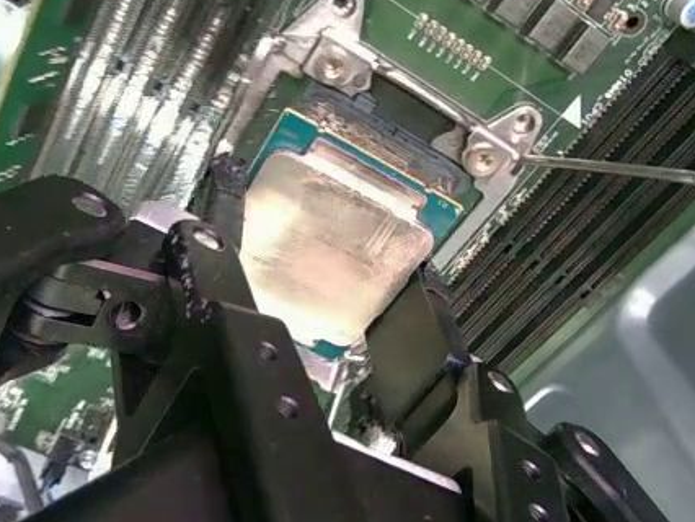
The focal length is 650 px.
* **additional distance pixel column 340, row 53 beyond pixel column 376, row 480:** 7.0 cm.
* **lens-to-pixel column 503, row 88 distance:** 16.9 cm.
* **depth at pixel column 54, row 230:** 9.0 cm.
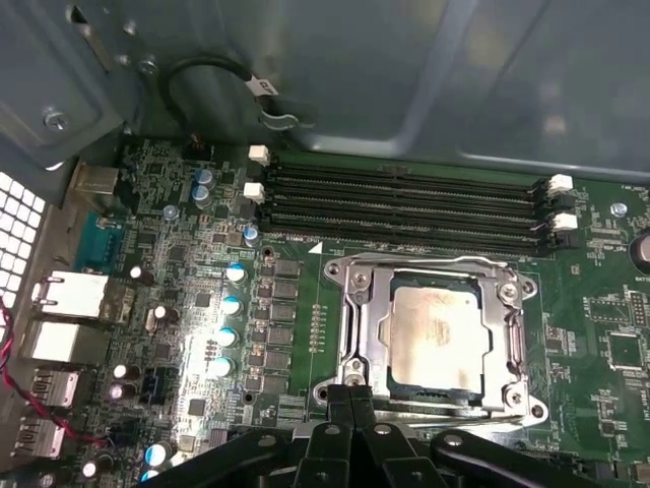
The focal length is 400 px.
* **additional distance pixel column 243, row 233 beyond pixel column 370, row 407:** 6.2 cm.
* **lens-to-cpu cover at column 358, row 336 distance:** 17.9 cm.
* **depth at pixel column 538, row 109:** 17.1 cm.
